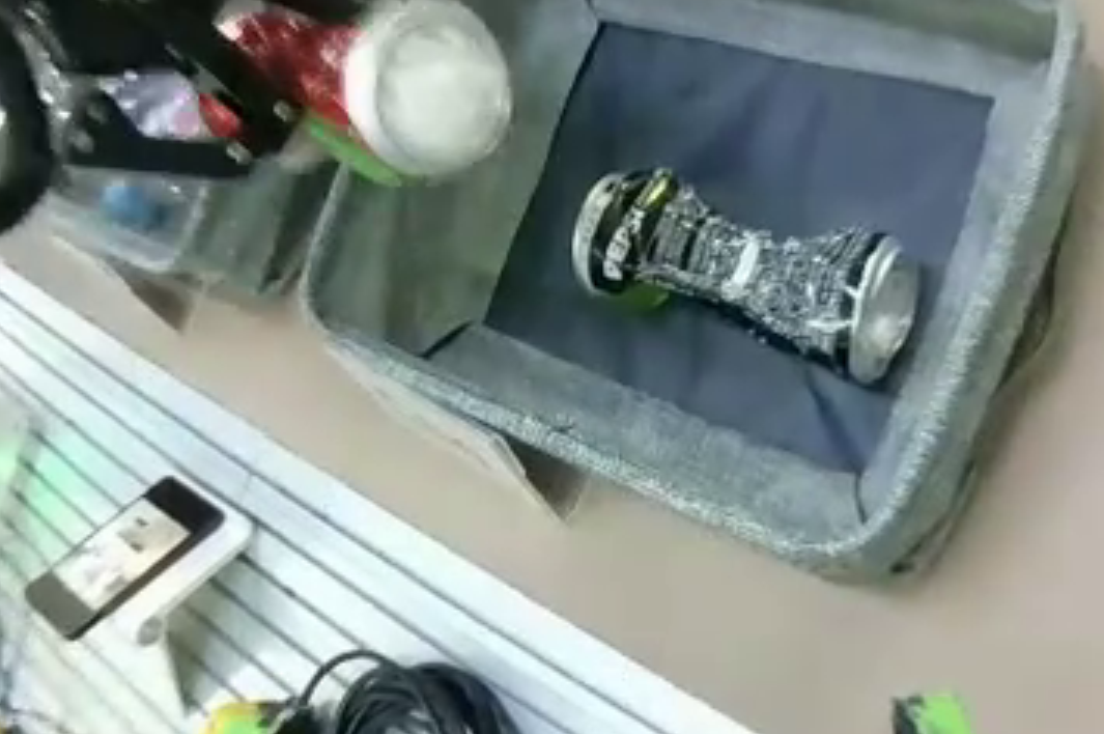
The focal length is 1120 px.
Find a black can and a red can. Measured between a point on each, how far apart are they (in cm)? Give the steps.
Black can: at (744, 272), depth ≈ 42.1 cm
Red can: at (393, 76), depth ≈ 29.9 cm
Difference across the image ≈ 12.2 cm
Depth difference = 42.1 - 29.9 = 12.2 cm
Distance = sqrt(difference across the image^2 + depth difference^2) = sqrt(12.2^2 + 12.2^2) = 17.3 cm
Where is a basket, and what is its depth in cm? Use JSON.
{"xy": [968, 443], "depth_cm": 36.9}
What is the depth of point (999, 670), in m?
0.391
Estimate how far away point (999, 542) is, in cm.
39.9
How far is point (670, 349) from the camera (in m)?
0.479
